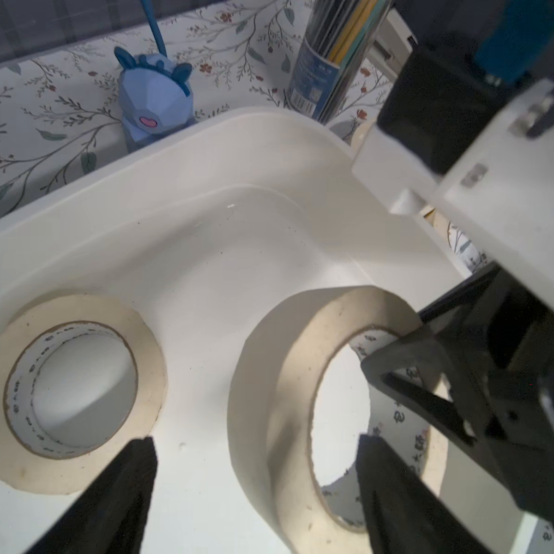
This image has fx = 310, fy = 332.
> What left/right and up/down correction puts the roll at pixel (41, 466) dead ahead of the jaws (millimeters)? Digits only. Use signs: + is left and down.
[+130, +97]
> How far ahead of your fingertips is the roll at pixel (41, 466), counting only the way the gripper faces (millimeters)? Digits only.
59
